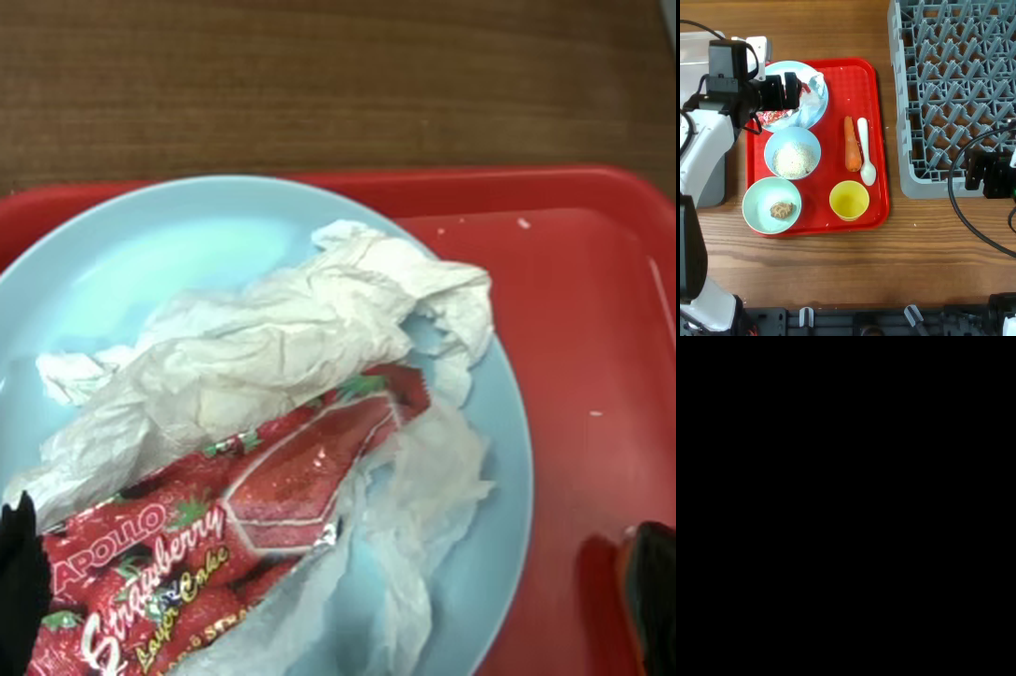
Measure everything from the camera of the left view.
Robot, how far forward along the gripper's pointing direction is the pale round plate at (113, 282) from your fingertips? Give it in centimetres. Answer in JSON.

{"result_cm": 11.2}

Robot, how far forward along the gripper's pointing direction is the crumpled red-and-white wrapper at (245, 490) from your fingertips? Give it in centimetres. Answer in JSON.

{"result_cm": 6.6}

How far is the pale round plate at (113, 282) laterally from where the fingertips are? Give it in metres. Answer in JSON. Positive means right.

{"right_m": -0.071}

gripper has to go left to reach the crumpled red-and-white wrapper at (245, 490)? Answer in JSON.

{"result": true}

